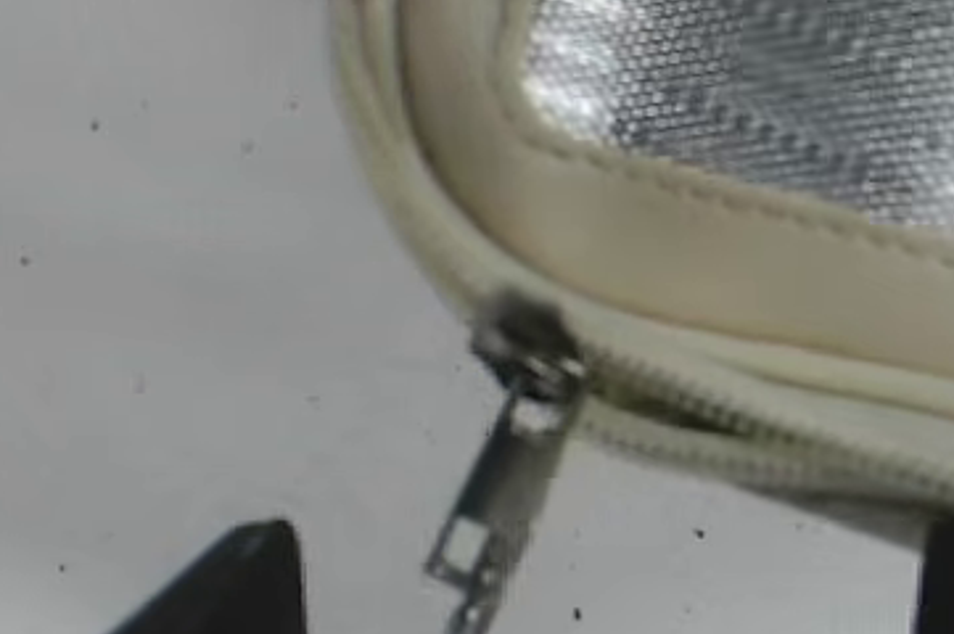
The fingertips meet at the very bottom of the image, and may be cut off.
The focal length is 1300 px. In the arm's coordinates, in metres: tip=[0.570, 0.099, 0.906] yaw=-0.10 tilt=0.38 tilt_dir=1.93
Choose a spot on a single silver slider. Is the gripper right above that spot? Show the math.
Single silver slider: pixel (527, 336)
Spot straight below the gripper: (710, 410)
Offset right in the image ~ -0.005 m
Offset up in the image ~ 0.025 m
Image right, in the arm's axes = (cos(yaw), sin(yaw)) = (cos(-0.10), sin(-0.10)) = (0.995, -0.100)
Image up, in the arm's axes = (-sin(yaw), cos(yaw)) = (0.100, 0.995)
Move = offset right * image right + offset up * image up = -0.005 * (0.995, -0.100) + 0.025 * (0.100, 0.995) = (-0.002, 0.025) m
Goal = tip + move = (0.570, 0.099) + (-0.002, 0.025) = (0.568, 0.124) m
Length of the move = sqrt((-0.002)**2 + 0.025**2) = 0.025 m
Lined up (within 0.02 m)? 0.025 >= 0.02, so no
